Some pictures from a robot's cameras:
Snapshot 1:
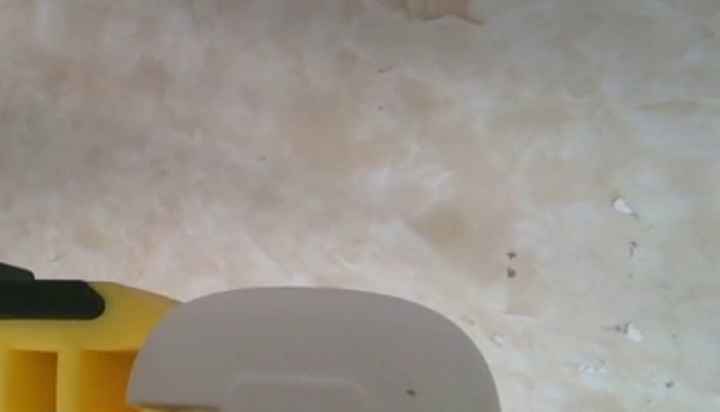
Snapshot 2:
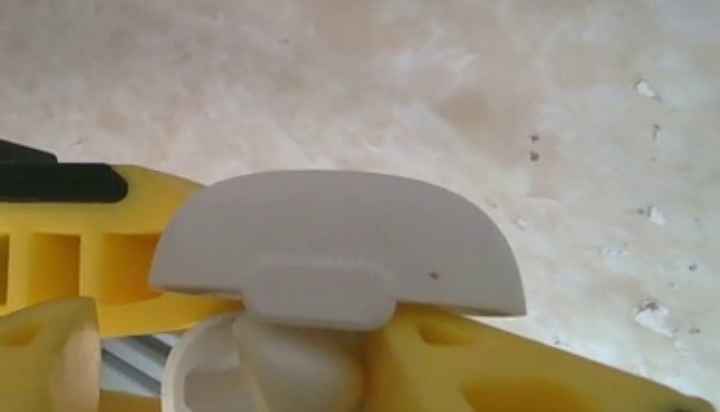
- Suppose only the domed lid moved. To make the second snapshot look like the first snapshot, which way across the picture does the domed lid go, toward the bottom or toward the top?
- Toward the bottom.
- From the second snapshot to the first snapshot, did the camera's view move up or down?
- Up.
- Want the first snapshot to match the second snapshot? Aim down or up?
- Down.
